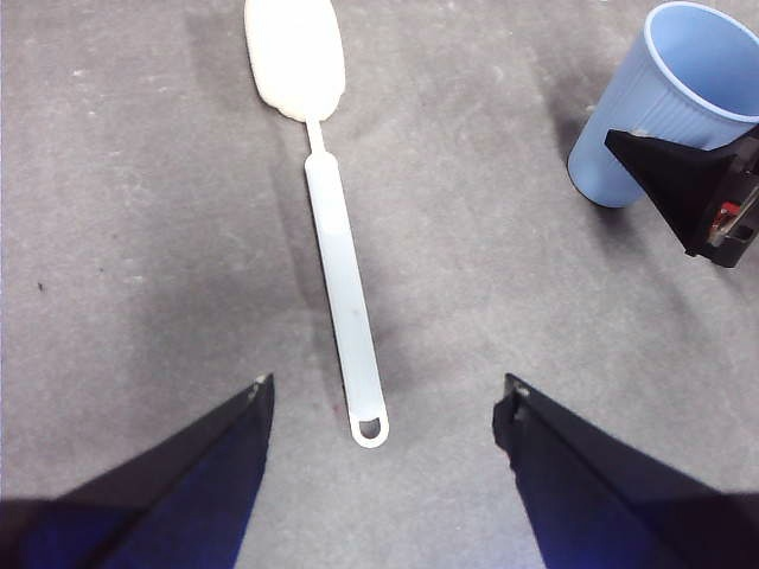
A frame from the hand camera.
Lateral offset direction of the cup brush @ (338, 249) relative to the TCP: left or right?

Left.

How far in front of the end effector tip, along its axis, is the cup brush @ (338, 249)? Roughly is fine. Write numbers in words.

One hundred seventy-seven millimetres.

